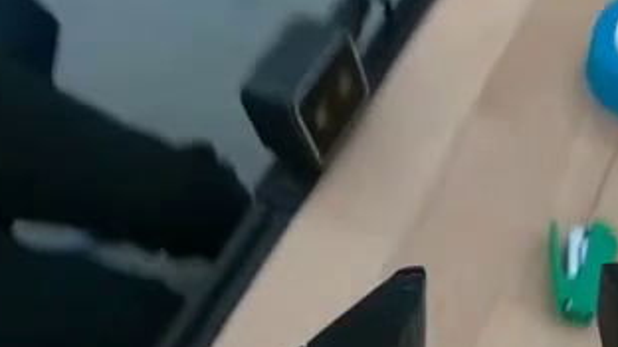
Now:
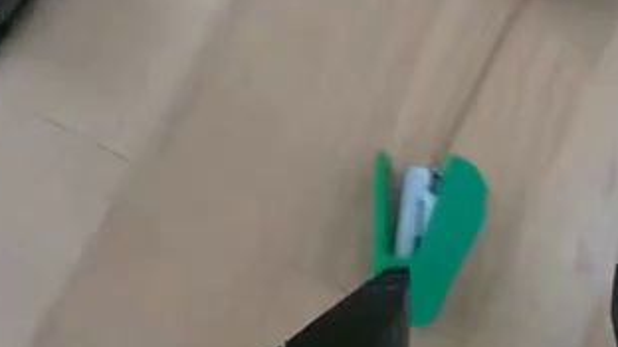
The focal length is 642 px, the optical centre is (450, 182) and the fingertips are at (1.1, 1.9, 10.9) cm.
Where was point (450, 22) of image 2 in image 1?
[579, 156]
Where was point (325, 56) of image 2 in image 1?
[508, 178]
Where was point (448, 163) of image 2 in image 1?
[593, 228]
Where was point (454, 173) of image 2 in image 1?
[597, 235]
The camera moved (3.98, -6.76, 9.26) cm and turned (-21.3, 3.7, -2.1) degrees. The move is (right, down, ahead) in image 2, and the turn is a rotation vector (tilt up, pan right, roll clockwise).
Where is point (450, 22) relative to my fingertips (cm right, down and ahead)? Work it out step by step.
In image 1: (579, 156)
Lens distortion: small
Without the rotation = (579, 156) rotated by (21.3, -3.7, 2.1) degrees = (551, -92)
Shift in y = -92 − 22 = -114 px
Pixels from centre = -92 − 182 = -274 px
Depth = (focal length × move down − pixels from centre × move ahead) / shift = (642 × (-6.76) − (-274) × 9.26) / (-114) = (-4339.92 − (-2537.24)) / (-114) = -1802.68 / (-114) = 15.8 cm
Right of the camera = (x − centre x) × depth / focal length = (450 − 450) × 15.8 / 642 = 0.0 cm
Down from the camera = (y − centre y) × depth / focal length = (22 − 182) × 15.8 / 642 = -3.9 cm
From the fingertips = (right, down, depth) − fingertips = (0.0, -3.9, 15.8) − (1.1, 1.9, 10.9) = (-1.1, -5.8, 4.9) cm
If I closed now, would that point be between the fingertips? no
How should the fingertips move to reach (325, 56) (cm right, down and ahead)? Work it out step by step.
In image 1: (508, 178)
Lens distortion: small
Without the rotation = (508, 178) rotated by (21.3, -3.7, 2.1) degrees = (473, -71)
Shift in x = 473 − 325 = 148 px
Pixels from centre = 473 − 450 = 23 px
Depth = (focal length × move right − pixels from centre × move ahead) / shift = (642 × 3.98 − 23 × 9.26) / 148 = (2555.16 − 212.98) / 148 = 2342.18 / 148 = 15.8 cm
Right of the camera = (x − centre x) × depth / focal length = (325 − 450) × 15.8 / 642 = -3.1 cm
Down from the camera = (y − centre y) × depth / focal length = (56 − 182) × 15.8 / 642 = -3.1 cm
From the fingertips = (right, down, depth) − fingertips = (-3.1, -3.1, 15.8) − (1.1, 1.9, 10.9) = (-4.2, -5.0, 4.9) cm
If I closed now, would that point be between the fingertips? no
